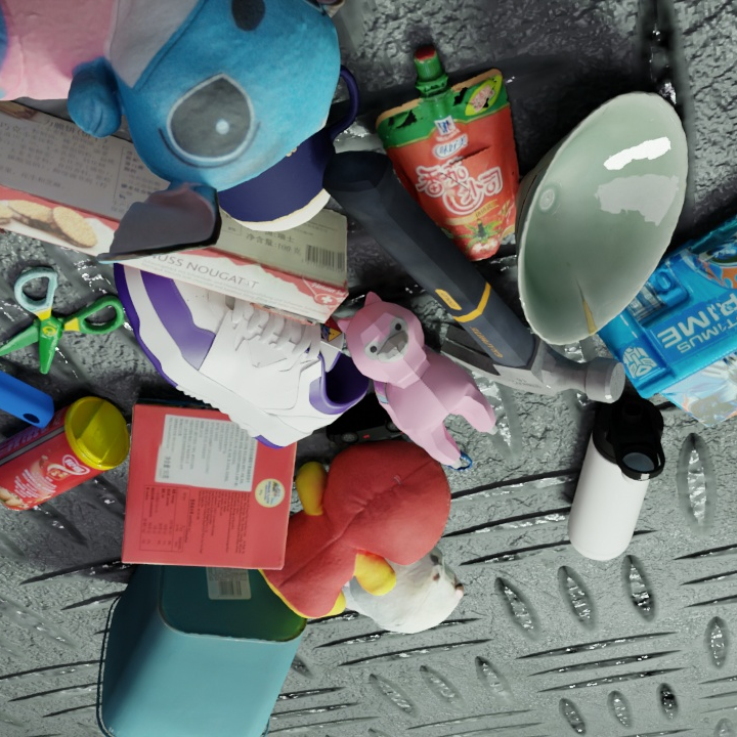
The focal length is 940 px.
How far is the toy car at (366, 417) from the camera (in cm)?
84.6
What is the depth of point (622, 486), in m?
0.889
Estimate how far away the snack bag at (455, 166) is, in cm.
62.0
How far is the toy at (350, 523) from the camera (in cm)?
90.1
